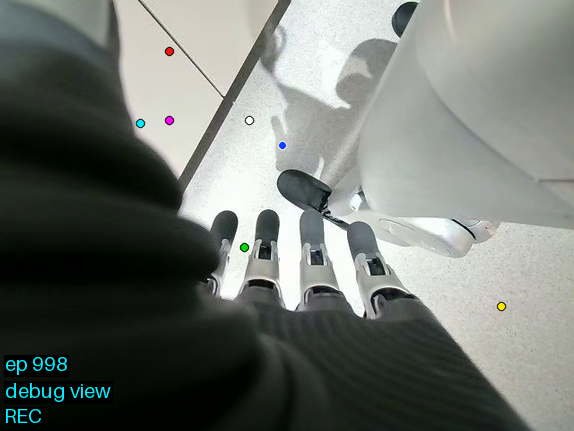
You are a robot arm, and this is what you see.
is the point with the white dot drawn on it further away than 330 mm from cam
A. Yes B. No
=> A.
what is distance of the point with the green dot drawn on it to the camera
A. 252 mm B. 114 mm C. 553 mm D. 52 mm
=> C.
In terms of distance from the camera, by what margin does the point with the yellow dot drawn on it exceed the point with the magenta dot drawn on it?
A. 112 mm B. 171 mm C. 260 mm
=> A.
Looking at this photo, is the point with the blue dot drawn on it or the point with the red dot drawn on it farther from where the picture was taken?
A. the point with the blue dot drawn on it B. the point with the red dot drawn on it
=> A.
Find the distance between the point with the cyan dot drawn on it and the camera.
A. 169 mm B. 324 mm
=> B.
